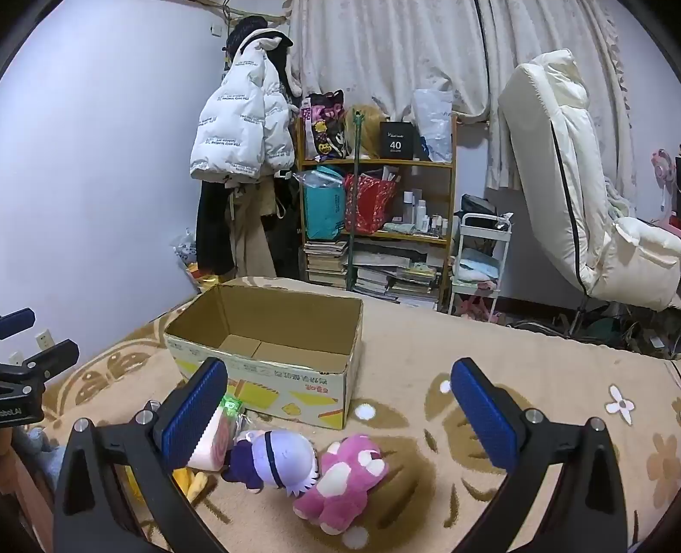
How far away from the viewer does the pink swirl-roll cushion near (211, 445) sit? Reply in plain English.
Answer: The range from the camera to the pink swirl-roll cushion near (211, 445) is 20.0 cm.
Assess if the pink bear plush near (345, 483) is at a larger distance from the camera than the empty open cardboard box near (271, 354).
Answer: no
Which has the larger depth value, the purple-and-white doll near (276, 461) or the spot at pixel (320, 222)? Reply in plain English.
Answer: When the purple-and-white doll near (276, 461) and the spot at pixel (320, 222) are compared by camera distance, the farther is the spot at pixel (320, 222).
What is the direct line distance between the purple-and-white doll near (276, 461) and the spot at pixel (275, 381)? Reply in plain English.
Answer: Going straight from the purple-and-white doll near (276, 461) to the spot at pixel (275, 381) covers 8.9 cm.
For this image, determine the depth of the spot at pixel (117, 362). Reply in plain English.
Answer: From where the picture was taken, the spot at pixel (117, 362) is about 36.7 cm away.
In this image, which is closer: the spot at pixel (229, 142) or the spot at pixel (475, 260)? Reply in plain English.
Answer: Checking the spot at pixel (229, 142) against the spot at pixel (475, 260), the one with less depth is the spot at pixel (229, 142).
